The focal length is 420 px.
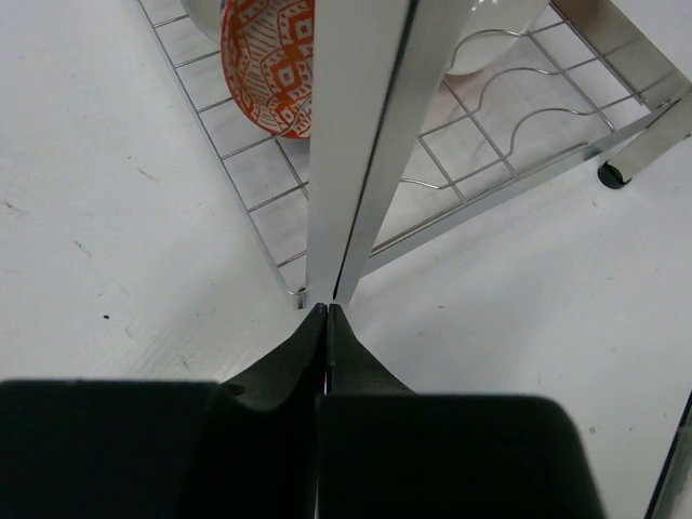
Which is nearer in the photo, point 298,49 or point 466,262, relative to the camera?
point 298,49

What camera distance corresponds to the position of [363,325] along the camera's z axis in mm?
272

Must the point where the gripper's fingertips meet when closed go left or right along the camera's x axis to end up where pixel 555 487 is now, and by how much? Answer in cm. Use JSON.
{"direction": "right", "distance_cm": 2.1}

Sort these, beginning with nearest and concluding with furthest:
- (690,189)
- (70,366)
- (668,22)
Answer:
(70,366), (690,189), (668,22)

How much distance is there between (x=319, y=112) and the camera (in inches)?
3.11

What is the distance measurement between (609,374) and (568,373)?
28 mm

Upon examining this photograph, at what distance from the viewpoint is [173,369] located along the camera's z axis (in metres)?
0.25

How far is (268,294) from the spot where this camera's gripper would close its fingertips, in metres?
0.13

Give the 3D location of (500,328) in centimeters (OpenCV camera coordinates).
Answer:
(10.3, 4.4, 27.9)

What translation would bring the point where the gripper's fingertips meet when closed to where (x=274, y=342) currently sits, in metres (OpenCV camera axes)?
(-0.038, 0.032, 0.114)

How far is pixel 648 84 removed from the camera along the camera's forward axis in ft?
0.91

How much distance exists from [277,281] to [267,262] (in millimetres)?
15

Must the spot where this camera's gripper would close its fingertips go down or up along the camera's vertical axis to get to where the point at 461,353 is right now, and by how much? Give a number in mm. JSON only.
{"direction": "down", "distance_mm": 41}

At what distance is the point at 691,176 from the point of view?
334 millimetres

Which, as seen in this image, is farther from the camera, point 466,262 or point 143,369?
point 466,262

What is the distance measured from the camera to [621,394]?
0.888ft

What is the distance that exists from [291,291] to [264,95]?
0.400 feet

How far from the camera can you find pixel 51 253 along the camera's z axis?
0.27 metres

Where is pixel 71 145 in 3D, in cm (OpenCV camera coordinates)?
(-19.4, -8.3, 29.8)

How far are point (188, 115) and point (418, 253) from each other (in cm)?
19.9

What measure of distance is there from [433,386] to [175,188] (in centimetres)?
21.7

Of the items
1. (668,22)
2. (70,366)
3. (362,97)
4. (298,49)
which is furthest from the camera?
(668,22)

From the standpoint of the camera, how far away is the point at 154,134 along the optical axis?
0.31 metres

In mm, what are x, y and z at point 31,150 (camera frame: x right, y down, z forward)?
(-219, -78, 294)

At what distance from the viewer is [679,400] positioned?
10.73 inches

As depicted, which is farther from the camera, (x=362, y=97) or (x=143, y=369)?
(x=143, y=369)

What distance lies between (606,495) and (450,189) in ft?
0.71
